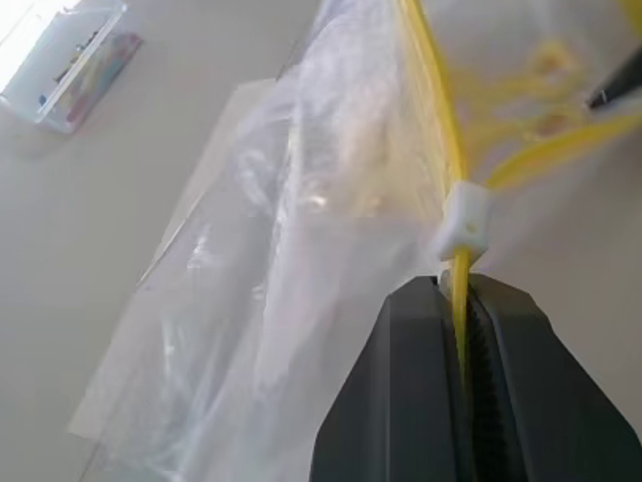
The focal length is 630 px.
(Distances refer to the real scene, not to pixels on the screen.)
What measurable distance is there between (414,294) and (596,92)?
0.10 metres

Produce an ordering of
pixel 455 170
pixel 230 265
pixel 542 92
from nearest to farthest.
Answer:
pixel 455 170, pixel 542 92, pixel 230 265

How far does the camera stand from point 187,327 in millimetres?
237

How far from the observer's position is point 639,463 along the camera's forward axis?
0.06 meters

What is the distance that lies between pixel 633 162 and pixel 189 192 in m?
0.20

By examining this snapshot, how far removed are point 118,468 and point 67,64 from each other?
13.00 inches

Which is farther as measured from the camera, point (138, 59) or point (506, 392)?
point (138, 59)

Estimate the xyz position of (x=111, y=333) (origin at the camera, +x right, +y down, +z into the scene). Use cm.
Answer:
(-8.7, 3.9, 27.2)

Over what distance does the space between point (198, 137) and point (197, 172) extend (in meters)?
0.03

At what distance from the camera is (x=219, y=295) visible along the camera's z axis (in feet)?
0.76

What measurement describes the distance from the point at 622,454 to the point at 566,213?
10.5 centimetres

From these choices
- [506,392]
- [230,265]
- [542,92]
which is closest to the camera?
[506,392]

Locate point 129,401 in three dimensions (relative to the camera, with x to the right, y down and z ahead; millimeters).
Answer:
(-70, 60, 240)

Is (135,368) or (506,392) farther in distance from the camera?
(135,368)

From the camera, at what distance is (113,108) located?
0.42 metres

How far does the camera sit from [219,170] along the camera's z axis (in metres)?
0.28

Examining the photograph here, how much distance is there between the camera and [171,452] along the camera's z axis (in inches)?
8.22

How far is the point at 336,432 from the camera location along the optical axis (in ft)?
0.22

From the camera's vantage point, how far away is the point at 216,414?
0.667ft

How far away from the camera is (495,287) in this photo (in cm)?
8.5

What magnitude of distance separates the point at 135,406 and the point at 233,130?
0.13 metres

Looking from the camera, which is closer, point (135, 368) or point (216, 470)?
point (216, 470)

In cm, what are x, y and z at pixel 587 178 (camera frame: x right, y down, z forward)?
(6.9, -1.6, 15.7)
